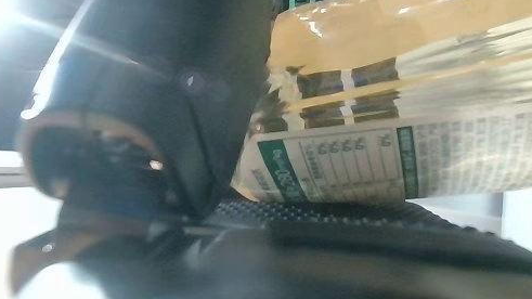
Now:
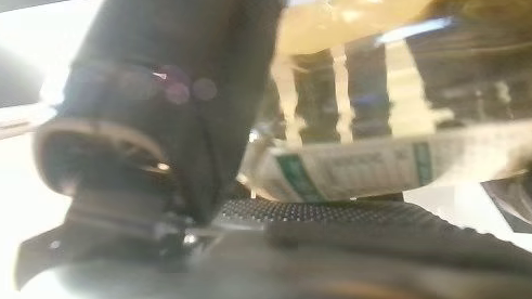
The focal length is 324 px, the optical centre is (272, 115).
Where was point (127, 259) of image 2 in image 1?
moved
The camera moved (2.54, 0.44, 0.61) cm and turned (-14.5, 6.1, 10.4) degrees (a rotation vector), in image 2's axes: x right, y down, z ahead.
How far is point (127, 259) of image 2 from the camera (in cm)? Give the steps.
Same point in image 1: it moved, so can't triangulate
Estimated depth ≈ 5.1 cm
